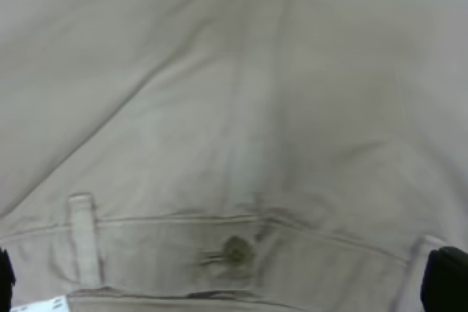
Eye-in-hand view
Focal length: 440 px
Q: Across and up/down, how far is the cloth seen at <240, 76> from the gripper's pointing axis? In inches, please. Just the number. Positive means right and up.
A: [0.5, -0.8]
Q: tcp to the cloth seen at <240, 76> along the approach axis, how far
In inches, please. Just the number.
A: 6.9
